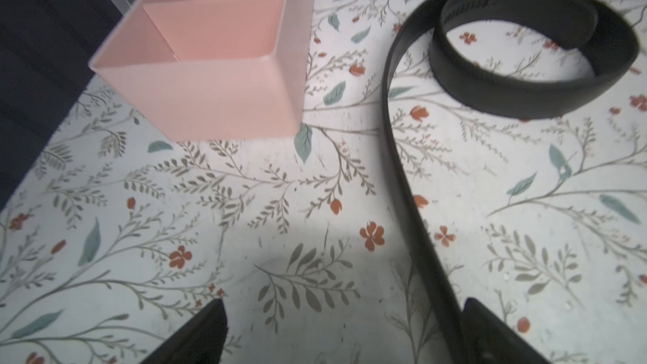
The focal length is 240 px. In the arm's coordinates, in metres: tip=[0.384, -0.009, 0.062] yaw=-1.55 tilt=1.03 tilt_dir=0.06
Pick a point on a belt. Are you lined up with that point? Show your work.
Belt: pixel (553, 9)
Spot straight below the gripper: (348, 317)
Gap right in the image: about 0.193 m
Gap up in the image: about 0.227 m
Image right, in the arm's axes = (cos(yaw), sin(yaw)) = (cos(-1.55), sin(-1.55)) = (0.021, -1.000)
Image up, in the arm's axes = (-sin(yaw), cos(yaw)) = (1.000, 0.021)
Move = gap right * image right + gap up * image up = 0.193 * (0.021, -1.000) + 0.227 * (1.000, 0.021) = (0.231, -0.188) m
Target = tip + move = (0.384, -0.009) + (0.231, -0.188) = (0.615, -0.197) m
Length of the move = sqrt(0.231^2 + (-0.188)^2) = 0.298 m
Lined up (within 0.02 m)? 0.298 >= 0.02, so no
